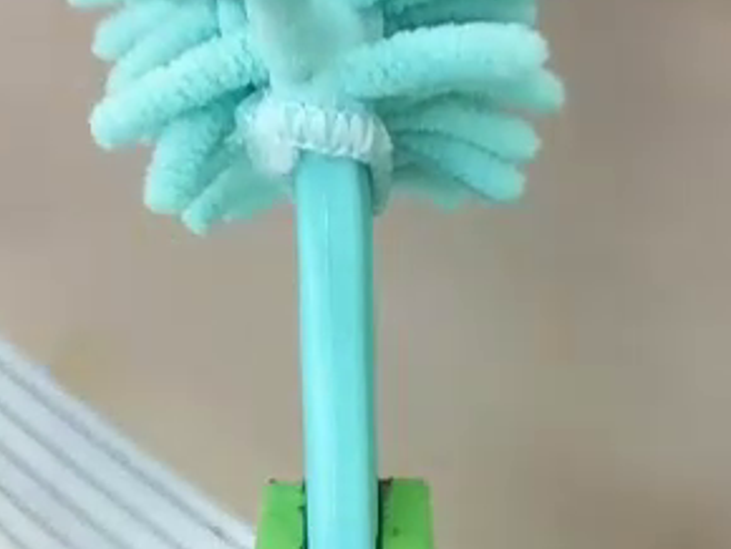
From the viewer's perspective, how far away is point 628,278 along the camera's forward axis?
17.52 inches

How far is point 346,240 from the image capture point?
11.9 centimetres

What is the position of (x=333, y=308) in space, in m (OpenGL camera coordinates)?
(-0.004, -0.004, -0.118)

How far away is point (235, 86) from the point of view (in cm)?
12.7

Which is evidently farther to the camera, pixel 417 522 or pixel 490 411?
pixel 490 411

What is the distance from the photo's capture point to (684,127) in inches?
17.31

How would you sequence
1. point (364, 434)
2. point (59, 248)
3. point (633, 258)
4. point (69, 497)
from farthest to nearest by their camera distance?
point (69, 497) → point (59, 248) → point (633, 258) → point (364, 434)

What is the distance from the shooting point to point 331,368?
0.118 meters

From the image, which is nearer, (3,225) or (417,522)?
(417,522)

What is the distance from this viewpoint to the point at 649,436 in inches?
17.23

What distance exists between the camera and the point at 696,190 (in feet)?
1.433

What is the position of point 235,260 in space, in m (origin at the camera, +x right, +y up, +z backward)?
(-0.072, 0.008, -0.505)

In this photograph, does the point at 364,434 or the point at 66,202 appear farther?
the point at 66,202

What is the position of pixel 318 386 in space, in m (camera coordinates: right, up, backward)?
(-0.006, -0.015, -0.118)

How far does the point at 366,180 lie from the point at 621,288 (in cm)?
35.0

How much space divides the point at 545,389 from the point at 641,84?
0.163m

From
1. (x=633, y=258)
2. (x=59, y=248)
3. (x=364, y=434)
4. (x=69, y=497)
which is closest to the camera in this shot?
(x=364, y=434)

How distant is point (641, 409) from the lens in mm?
440

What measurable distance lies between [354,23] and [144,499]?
23.93 inches

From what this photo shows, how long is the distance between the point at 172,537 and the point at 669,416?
392 mm

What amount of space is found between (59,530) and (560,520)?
0.429 metres

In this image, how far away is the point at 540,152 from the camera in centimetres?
46.1

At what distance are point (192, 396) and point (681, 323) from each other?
0.269 metres
